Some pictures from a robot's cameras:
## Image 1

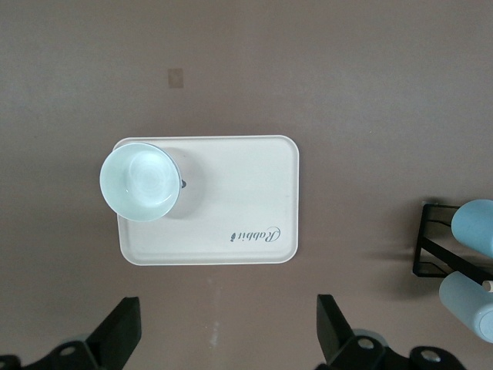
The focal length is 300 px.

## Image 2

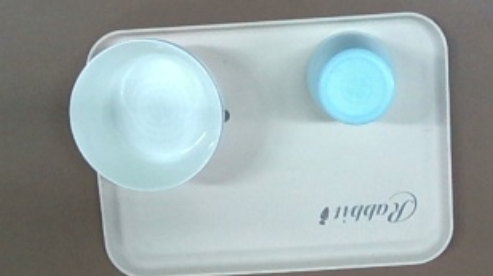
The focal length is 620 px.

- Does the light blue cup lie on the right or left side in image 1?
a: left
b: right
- a: left
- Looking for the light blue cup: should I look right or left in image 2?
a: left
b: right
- b: right
